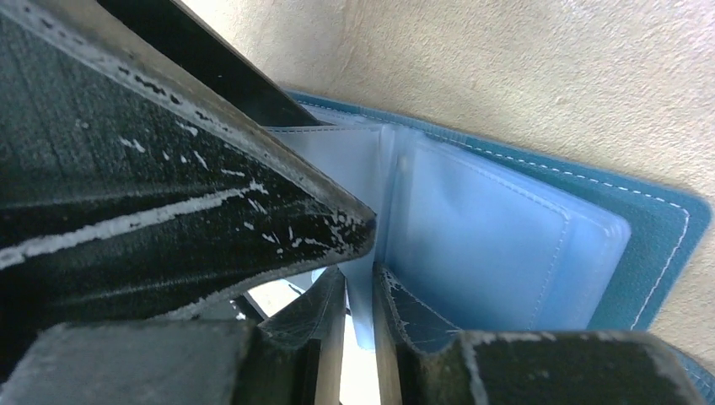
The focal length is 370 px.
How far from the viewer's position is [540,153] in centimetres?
10.1

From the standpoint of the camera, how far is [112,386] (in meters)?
0.030

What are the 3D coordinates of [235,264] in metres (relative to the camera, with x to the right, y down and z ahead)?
(-0.027, 0.012, 0.078)

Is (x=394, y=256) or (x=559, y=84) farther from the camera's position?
(x=394, y=256)

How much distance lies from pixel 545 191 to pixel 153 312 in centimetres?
9.8

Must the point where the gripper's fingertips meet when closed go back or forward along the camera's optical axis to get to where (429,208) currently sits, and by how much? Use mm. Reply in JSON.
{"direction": "back", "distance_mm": 27}

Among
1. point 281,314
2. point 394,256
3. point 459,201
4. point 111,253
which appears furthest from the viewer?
point 394,256

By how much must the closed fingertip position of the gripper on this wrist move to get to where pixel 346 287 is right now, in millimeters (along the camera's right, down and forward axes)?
(-5, 4, -8)

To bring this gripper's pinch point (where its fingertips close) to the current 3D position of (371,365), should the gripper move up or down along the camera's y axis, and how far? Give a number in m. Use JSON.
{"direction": "down", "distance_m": 0.052}

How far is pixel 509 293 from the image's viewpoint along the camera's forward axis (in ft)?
0.356

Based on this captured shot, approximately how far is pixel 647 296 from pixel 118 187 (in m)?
0.123

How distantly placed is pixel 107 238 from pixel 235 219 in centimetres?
2.2

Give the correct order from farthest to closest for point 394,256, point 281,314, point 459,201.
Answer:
1. point 394,256
2. point 459,201
3. point 281,314

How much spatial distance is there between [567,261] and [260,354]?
0.291 feet

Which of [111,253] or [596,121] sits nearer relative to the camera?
[111,253]

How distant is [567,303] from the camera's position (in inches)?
3.93

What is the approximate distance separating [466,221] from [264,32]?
0.376ft

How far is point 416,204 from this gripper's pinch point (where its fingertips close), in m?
0.041

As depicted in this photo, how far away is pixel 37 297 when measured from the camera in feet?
0.209

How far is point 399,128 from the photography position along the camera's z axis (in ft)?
0.410

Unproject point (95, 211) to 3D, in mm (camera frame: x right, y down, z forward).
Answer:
(-45, 1, 61)

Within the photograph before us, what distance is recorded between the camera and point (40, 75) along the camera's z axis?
0.049 meters

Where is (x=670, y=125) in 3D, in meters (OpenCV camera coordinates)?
(0.070, -0.019, 0.083)

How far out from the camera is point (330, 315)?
88 millimetres

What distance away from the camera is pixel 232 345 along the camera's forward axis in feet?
0.108

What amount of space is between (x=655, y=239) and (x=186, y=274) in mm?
109

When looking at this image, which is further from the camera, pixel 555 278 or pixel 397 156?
pixel 397 156
